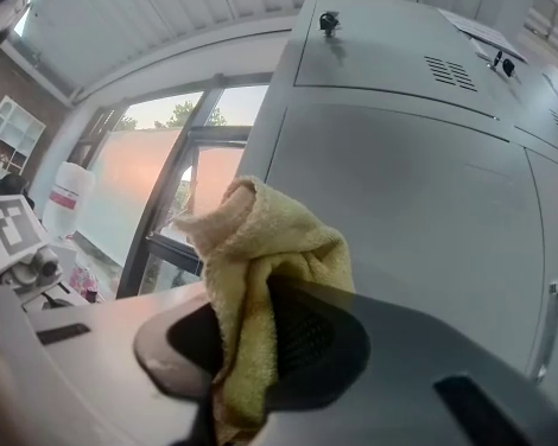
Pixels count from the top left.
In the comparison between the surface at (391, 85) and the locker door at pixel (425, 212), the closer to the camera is the locker door at pixel (425, 212).
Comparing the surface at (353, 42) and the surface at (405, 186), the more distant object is the surface at (353, 42).
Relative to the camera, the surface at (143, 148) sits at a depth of 1318 millimetres.
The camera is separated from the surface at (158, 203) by 1027 millimetres.
